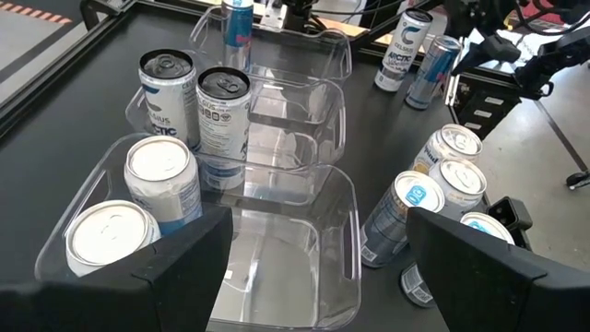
[request] In the camera image, which way does the gripper travel when it goes straight from the silver-topped soda can at (x=113, y=229) over to the black-topped can at (x=224, y=92): right or left?
Options: left | right
[reply] right
[request] If the image were rotated 180 degrees, which side of the silver-topped soda can at (x=113, y=229) would the black-topped can at (x=224, y=92) be on, right or left?
Options: left | right
[reply] left
